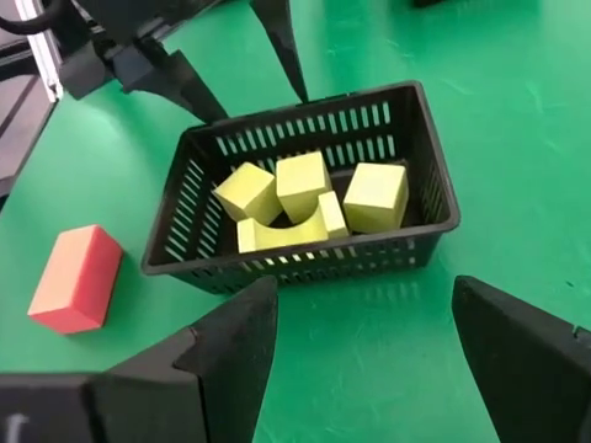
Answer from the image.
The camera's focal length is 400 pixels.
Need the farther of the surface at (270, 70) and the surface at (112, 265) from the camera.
surface at (270, 70)
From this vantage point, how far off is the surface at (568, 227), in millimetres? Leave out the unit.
200
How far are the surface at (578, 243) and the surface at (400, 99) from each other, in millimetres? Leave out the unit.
124
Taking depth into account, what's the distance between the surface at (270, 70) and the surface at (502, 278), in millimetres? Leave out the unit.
290
